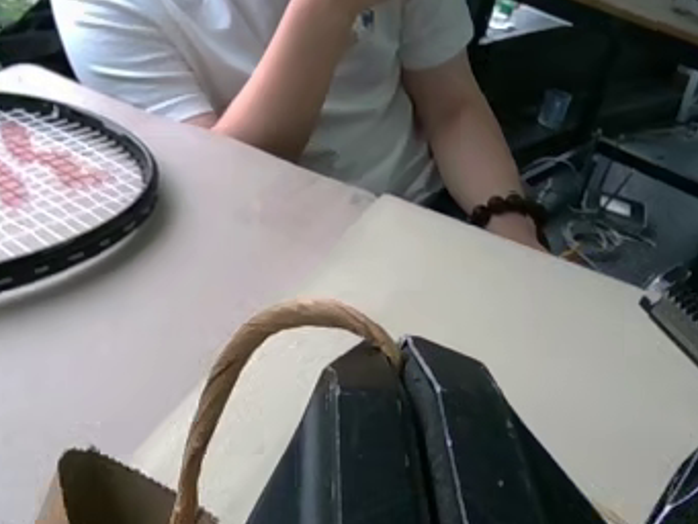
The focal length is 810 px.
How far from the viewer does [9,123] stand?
58.3cm

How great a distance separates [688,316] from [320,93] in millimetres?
528

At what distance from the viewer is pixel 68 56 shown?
0.767 m

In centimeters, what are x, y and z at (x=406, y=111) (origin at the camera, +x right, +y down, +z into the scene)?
(6.6, -17.4, 95.6)

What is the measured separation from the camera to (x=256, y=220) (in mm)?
575

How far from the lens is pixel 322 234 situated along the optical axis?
22.58 inches

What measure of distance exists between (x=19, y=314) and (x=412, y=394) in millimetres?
398

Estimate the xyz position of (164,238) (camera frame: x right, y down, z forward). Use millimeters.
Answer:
(-121, -15, 528)

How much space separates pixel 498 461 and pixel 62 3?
0.786 metres

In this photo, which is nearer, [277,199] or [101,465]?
[101,465]

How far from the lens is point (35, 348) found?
41.5cm

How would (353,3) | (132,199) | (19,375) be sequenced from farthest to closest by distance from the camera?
1. (353,3)
2. (132,199)
3. (19,375)

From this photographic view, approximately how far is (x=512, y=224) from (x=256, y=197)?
32.8cm

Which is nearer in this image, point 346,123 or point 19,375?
point 19,375

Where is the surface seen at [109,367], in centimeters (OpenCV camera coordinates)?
(-12.5, 5.5, 41.4)

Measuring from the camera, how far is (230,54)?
2.632 ft

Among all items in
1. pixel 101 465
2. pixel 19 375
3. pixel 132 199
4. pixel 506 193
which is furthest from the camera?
pixel 506 193

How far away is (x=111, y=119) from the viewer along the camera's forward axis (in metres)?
0.627

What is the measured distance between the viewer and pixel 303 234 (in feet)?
1.863

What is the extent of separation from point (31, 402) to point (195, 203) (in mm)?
227

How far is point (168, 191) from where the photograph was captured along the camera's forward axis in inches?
22.93

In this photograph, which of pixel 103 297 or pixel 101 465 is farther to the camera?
pixel 103 297

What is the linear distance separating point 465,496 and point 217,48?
775 mm
